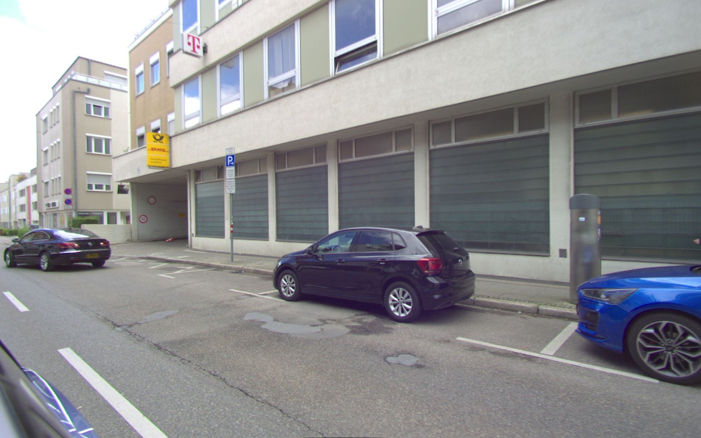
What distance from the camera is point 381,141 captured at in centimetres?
1197

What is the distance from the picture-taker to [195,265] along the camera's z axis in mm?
13614

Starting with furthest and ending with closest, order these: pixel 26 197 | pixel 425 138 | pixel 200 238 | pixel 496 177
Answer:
1. pixel 26 197
2. pixel 200 238
3. pixel 425 138
4. pixel 496 177

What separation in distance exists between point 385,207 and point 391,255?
541 cm

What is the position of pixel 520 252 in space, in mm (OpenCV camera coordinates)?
(4026, 785, 8376)

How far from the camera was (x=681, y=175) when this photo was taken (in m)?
6.51

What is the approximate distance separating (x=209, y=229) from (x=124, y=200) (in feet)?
51.7

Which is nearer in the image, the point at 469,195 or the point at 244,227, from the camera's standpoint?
the point at 469,195

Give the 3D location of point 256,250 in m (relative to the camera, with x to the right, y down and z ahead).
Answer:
(-3.66, 1.34, 15.12)

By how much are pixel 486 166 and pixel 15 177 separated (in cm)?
10220

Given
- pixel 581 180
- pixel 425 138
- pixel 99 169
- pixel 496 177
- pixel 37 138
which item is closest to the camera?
pixel 581 180

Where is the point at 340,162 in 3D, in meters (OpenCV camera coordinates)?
(-0.15, -1.75, 11.96)

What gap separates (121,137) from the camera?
28821mm

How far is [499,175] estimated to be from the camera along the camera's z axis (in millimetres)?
8708

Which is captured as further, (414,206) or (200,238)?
(200,238)

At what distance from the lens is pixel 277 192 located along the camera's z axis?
14369mm

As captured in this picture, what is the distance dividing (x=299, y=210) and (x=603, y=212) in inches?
376

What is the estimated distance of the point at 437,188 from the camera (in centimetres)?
978

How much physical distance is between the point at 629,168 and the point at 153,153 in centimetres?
1857

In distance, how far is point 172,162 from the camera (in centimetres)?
1834

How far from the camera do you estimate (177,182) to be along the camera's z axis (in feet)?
80.6

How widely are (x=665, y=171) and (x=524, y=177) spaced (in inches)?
94.2
